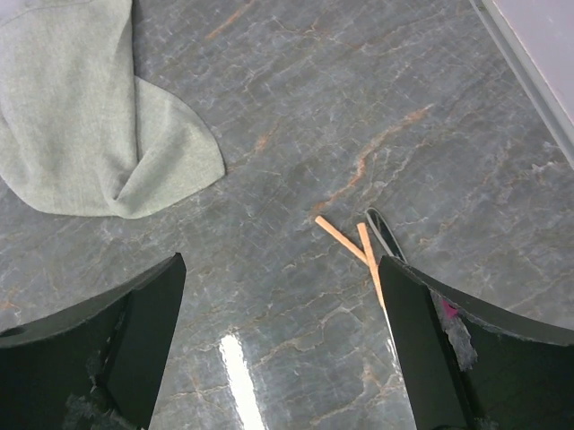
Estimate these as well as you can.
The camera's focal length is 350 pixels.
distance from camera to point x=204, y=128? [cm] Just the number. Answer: 41.0
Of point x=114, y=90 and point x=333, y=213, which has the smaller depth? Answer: point x=333, y=213
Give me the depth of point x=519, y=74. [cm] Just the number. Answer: 35.1
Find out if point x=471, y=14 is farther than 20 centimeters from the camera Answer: yes
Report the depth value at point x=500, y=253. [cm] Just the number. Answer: 31.8
